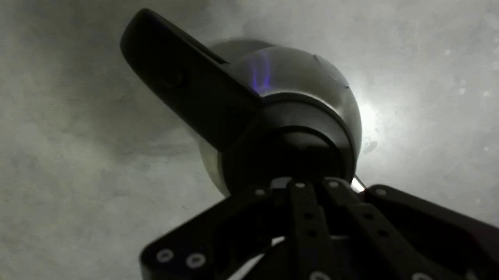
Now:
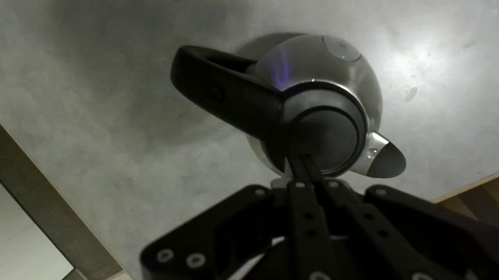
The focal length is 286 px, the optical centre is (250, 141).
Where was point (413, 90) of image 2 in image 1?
[373, 144]
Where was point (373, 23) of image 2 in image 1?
[353, 66]
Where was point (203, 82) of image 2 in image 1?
[162, 55]
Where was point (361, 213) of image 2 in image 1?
on the gripper
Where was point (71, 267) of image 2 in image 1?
out of view
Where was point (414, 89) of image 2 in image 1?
[374, 143]
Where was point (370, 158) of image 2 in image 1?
hidden
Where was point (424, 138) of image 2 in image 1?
hidden
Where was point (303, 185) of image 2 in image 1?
on the gripper
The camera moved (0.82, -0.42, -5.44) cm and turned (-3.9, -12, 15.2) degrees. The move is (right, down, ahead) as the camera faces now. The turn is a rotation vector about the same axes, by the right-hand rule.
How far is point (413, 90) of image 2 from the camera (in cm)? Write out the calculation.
Same point in image 1: (373, 144)
Lens distortion: small
Corrected for the turn = (373, 144) rotated by (3.9, 12, -15.2) degrees = (446, 79)
Shift in x = 446 - 413 = 33 px
Pixels from centre = 446 - 250 = 196 px
Depth = (focal length × move right - pixels from centre × move ahead) / shift = (286 × 0.82 - 196 × (-5.44)) / 33 = (234.52 - (-1066.24)) / 33 = 1300.76 / 33 = 39.4 cm
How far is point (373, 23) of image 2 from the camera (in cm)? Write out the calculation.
Same point in image 1: (353, 66)
Lens distortion: small
Corrected for the turn = (353, 66) rotated by (3.9, 12, -15.2) degrees = (400, 0)
Shift in x = 400 - 373 = 27 px
Pixels from centre = 400 - 250 = 150 px
Depth = (focal length × move right - pixels from centre × move ahead) / shift = (286 × 0.82 - 150 × (-5.44)) / 27 = (234.52 - (-816)) / 27 = 1050.52 / 27 = 38.9 cm
